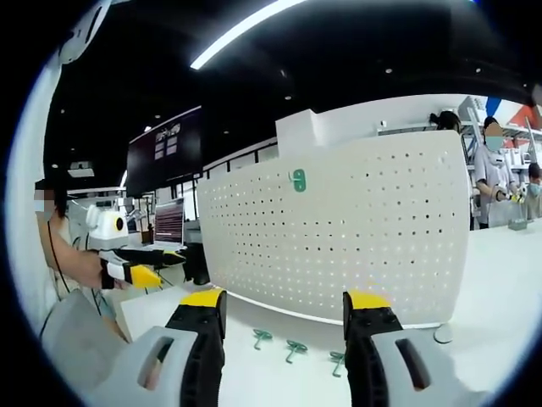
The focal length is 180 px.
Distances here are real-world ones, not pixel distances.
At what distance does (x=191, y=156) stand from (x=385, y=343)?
32.03 inches

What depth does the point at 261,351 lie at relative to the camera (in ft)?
0.852

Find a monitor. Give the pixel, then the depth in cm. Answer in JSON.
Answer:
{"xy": [169, 222], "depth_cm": 80.0}

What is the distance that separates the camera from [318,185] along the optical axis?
12.93 inches

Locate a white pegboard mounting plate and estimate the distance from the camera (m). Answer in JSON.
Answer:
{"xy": [356, 229], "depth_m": 0.296}

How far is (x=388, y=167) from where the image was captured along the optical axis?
25.5 centimetres

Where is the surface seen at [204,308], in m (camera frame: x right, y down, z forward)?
(-0.039, 0.050, 0.074)

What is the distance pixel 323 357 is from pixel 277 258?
0.240m

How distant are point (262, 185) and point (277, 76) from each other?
241.3 centimetres

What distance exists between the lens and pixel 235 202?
45.7 cm

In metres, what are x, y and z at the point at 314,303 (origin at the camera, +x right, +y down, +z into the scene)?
(0.072, 0.209, 0.351)

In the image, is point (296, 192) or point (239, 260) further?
point (239, 260)

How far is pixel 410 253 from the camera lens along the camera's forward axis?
24.2 centimetres

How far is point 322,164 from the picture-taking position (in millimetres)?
320

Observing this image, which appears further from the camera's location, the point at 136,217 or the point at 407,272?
the point at 136,217

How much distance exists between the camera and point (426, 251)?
22.5 centimetres

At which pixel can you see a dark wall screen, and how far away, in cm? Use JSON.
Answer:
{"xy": [165, 148], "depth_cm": 70.5}

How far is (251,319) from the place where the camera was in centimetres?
37.6

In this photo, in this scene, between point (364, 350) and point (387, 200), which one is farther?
point (387, 200)

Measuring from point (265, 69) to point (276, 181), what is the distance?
234.0cm
